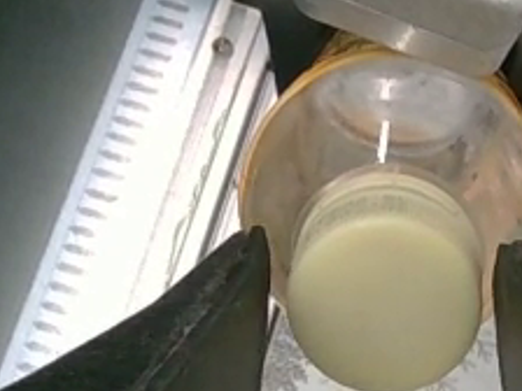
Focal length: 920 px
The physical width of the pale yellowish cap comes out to 3.1 centimetres.
